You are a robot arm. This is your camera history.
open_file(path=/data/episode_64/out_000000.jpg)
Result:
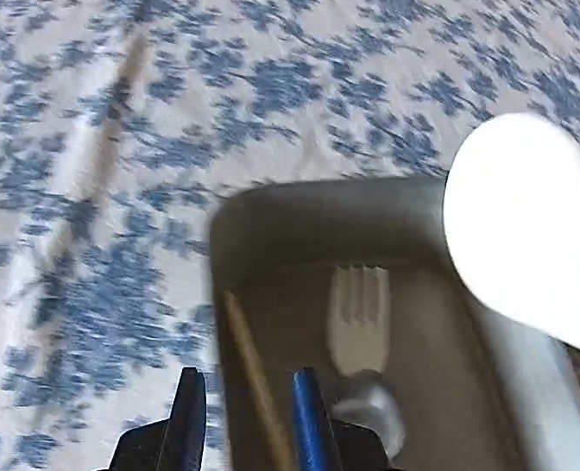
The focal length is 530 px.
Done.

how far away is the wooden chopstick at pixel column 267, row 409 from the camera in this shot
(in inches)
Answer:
7.8in.
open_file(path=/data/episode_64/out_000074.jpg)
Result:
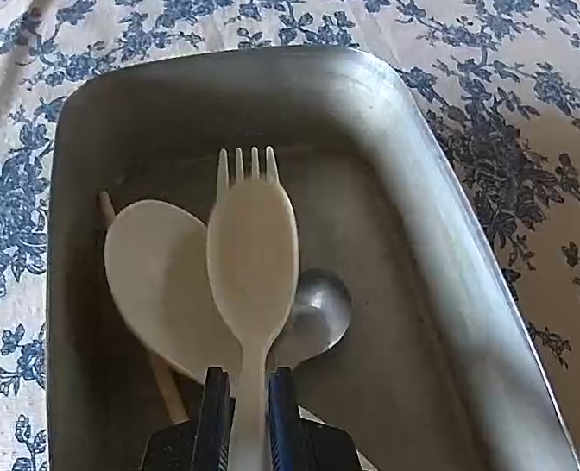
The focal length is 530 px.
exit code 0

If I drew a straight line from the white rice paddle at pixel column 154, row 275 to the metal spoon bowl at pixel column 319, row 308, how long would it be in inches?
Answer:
2.3in.
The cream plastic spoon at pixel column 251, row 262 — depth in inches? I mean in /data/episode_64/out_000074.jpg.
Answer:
6.0in.
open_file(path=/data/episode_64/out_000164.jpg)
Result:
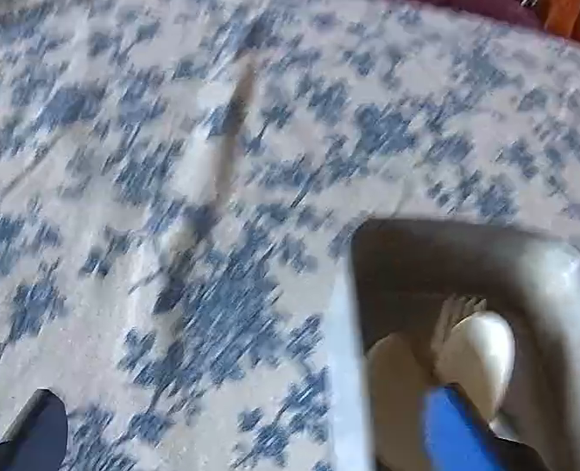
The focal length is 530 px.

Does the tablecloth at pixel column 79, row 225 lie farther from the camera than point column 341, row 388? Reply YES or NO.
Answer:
YES.
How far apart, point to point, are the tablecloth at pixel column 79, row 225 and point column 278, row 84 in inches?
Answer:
7.9in.
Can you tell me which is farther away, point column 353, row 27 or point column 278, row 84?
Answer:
Point column 353, row 27.
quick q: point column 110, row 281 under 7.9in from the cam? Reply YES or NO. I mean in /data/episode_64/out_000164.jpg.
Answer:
NO.
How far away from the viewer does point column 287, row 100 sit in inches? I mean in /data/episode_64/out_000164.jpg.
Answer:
15.3in.
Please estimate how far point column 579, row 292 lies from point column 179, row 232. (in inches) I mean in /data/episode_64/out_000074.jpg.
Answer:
6.3in.
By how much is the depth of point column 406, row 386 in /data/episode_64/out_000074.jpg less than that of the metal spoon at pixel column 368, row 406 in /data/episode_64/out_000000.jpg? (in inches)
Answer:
1.2in.
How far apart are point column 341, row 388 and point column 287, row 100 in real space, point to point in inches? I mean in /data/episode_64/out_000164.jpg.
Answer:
9.8in.
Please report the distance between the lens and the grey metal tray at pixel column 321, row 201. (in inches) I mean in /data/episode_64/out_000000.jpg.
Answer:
8.4in.
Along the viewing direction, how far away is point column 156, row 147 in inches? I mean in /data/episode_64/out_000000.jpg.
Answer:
11.6in.
